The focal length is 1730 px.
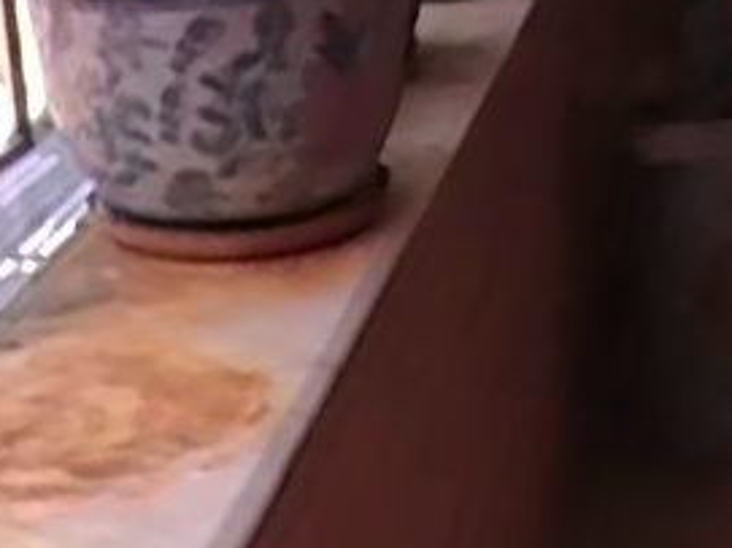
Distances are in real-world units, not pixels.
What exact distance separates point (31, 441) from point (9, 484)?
70 mm

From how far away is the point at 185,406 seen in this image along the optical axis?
4.315 ft

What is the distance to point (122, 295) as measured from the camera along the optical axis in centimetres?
156.9

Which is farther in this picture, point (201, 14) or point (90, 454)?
point (201, 14)

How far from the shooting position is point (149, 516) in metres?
1.115

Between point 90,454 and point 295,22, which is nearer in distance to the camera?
point 90,454

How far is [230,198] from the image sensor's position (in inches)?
64.77

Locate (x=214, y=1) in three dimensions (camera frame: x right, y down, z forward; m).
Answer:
(-0.140, -0.252, 1.603)

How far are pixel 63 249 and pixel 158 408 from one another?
598 mm

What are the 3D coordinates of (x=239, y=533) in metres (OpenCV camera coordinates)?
(-0.080, 0.164, 1.096)

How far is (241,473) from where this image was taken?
117.3cm

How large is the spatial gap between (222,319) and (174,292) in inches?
3.51

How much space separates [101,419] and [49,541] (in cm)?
19.3

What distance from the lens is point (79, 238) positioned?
183.7 cm

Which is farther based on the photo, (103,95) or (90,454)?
(103,95)

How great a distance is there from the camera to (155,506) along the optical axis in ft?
3.720

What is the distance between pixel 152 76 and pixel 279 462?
1.676 ft

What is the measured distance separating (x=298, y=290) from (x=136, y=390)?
0.330 m

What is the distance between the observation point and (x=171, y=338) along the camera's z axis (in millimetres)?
1482

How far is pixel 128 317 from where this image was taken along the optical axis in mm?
1517

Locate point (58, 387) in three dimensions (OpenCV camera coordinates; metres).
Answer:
(-0.244, 0.090, 1.359)
